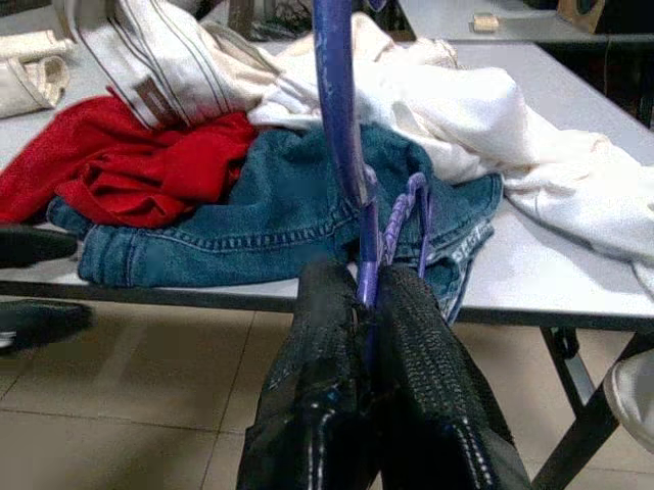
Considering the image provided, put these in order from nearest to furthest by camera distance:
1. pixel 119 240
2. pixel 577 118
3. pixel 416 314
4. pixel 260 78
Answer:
pixel 416 314, pixel 119 240, pixel 260 78, pixel 577 118

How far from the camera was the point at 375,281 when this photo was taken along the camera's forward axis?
0.084 metres

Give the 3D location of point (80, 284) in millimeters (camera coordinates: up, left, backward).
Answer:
(-28, 167, -280)

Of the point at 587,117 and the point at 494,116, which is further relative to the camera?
the point at 587,117

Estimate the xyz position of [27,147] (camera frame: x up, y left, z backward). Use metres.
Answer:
(0.078, 0.245, -0.339)

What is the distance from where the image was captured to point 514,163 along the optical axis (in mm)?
330

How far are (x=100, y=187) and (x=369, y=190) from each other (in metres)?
0.272

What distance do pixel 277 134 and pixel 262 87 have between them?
0.059 m

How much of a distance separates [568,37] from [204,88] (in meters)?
0.830

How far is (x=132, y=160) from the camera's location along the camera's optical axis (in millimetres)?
306

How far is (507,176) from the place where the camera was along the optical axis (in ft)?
1.124

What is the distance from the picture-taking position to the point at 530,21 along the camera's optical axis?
0.917 metres

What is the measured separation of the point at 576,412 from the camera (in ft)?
1.513

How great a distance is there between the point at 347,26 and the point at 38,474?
1102mm

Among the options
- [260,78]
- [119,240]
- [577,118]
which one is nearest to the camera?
[119,240]

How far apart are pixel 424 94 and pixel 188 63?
169 millimetres

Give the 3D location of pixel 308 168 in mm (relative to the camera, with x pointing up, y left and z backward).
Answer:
(52, 13, -293)

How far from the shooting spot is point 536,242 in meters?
0.312

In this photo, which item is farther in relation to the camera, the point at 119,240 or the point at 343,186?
the point at 119,240

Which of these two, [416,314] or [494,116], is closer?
[416,314]

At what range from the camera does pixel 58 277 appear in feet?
0.927

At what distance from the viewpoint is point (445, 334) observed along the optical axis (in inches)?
2.66

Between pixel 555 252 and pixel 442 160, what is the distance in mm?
107
